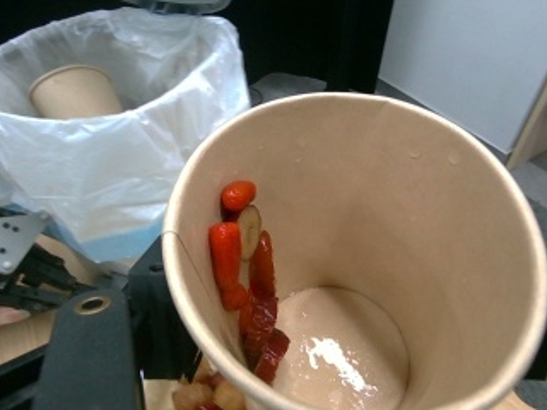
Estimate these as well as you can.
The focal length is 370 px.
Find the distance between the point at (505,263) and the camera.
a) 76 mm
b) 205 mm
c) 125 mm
a) 76 mm
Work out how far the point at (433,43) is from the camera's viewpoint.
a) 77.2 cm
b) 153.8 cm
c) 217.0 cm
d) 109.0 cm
b) 153.8 cm
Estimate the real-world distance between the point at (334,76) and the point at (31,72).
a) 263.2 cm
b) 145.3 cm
b) 145.3 cm
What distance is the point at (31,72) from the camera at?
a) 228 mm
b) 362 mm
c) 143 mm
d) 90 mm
b) 362 mm
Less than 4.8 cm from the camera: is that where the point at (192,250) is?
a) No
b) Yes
a) No
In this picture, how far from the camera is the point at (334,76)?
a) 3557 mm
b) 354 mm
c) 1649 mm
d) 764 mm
c) 1649 mm
